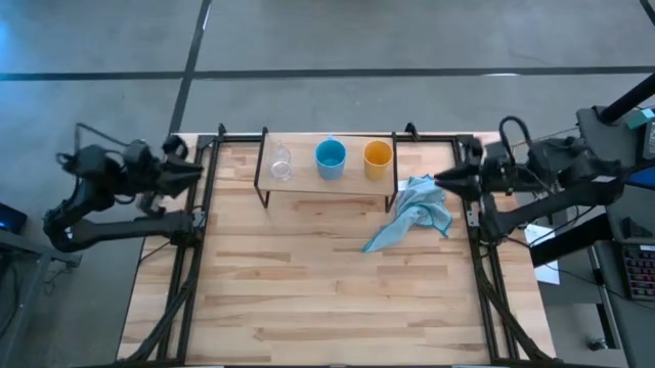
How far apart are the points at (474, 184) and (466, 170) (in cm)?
5.4
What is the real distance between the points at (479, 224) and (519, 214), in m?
0.361
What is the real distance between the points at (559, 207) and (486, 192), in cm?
37.5
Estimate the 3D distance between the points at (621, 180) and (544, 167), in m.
0.297
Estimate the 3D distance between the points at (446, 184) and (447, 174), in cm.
2.7
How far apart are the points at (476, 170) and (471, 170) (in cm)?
1.0
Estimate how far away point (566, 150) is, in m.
0.525
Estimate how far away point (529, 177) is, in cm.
59.2
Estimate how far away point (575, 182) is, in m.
0.567
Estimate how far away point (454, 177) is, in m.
0.657
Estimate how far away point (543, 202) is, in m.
0.832
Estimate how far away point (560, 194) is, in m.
0.810
